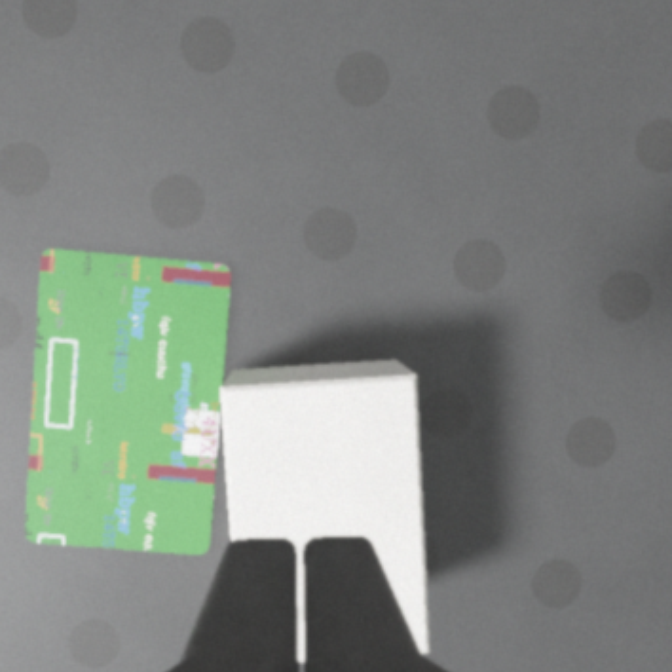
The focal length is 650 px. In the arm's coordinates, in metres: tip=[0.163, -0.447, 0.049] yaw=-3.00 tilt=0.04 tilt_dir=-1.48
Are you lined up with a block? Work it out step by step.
Block: at (331, 466)
Going straight down, the gripper lands at: (297, 467)
Error right in the image ≈ 0.008 m
Error up in the image ≈ 0.000 m
Image right, in the arm's axes = (cos(yaw), sin(yaw)) = (cos(-3.00), sin(-3.00)) = (-0.990, -0.141)
Image up, in the arm's axes = (-sin(yaw), cos(yaw)) = (0.141, -0.990)
Move = error right · image right + error up · image up = 0.008 · (-0.990, -0.141) + 0.000 · (0.141, -0.990) = (-0.008, -0.001) m
New position = tip + move = (0.163, -0.447) + (-0.008, -0.001) = (0.155, -0.448) m
Distance to move = √((-0.008)² + (-0.001)²) = 0.008 m
Lined up (within 0.02 m)? 0.008 < 0.02, so yes
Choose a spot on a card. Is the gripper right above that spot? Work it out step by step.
Card: at (126, 401)
Going straight down, the gripper lands at: (297, 467)
Error right in the image ≈ -0.050 m
Error up in the image ≈ 0.011 m
Image right, in the arm's axes = (cos(yaw), sin(yaw)) = (cos(-3.00), sin(-3.00)) = (-0.990, -0.141)
Image up, in the arm's axes = (-sin(yaw), cos(yaw)) = (0.141, -0.990)
Move = error right · image right + error up · image up = -0.050 · (-0.990, -0.141) + 0.011 · (0.141, -0.990) = (0.051, -0.004) m
New position = tip + move = (0.163, -0.447) + (0.051, -0.004) = (0.214, -0.451) m
Distance to move = √(0.051² + (-0.004)²) = 0.051 m
Lined up (within 0.02 m)? 0.051 ≥ 0.02, so no
